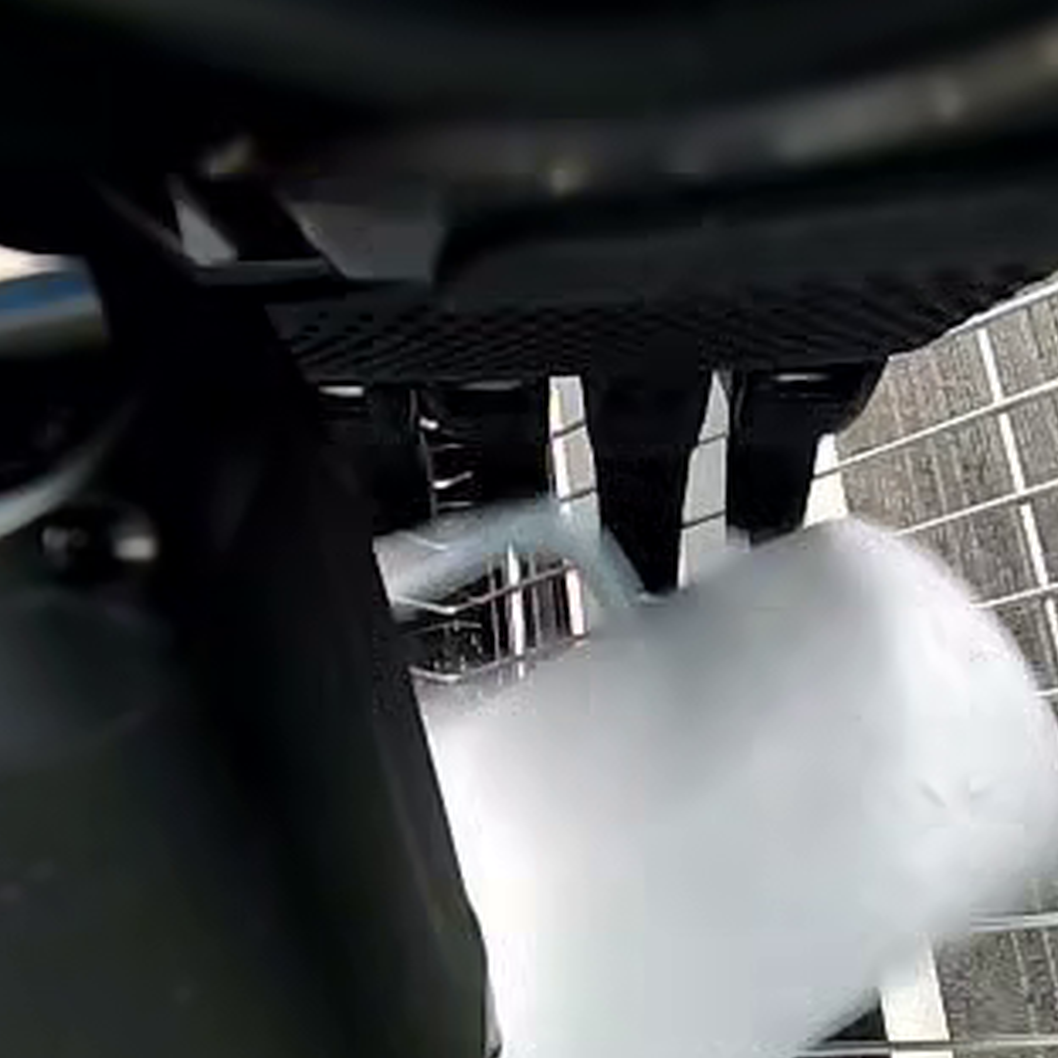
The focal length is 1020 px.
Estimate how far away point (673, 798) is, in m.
0.14
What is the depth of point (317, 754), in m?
0.06
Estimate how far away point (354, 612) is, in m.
0.06
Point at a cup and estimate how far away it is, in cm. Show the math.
Pixel: (757, 835)
Endpoints: (648, 602), (827, 1038)
Size in pixels = √((827 - 648)² + (1038 - 602)²) = 471 px
Real size ≈ 6.7 cm
Depth = focal length · real size / size in pixels = 1020 · 6.7 / 471 = 14.5 cm
